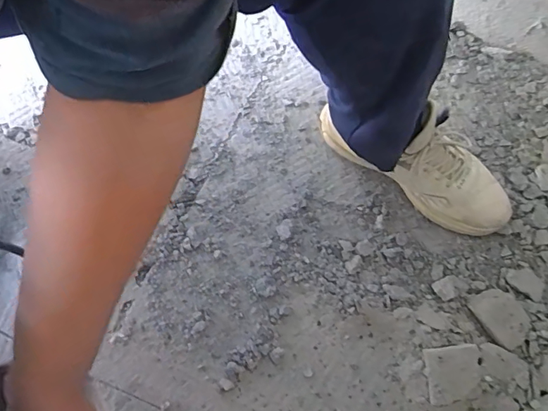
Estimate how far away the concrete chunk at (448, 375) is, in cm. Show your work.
Opposite edges: (451, 345), (451, 403)
Actual size ≈ 6.9 cm
Size in pixels = 403 - 345 = 58 px
Focal length ≈ 460 px
Distance = focal length · actual size / size in pixels = 460 · 6.9 / 58 = 54.7 cm
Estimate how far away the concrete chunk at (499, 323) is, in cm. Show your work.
Opposite edges: (483, 291), (522, 343)
Actual size ≈ 8.3 cm
Size in pixels = √((522 - 483)² + (343 - 291)²) = 65 px
Distance = focal length · actual size / size in pixels = 460 · 8.3 / 65 = 58.7 cm
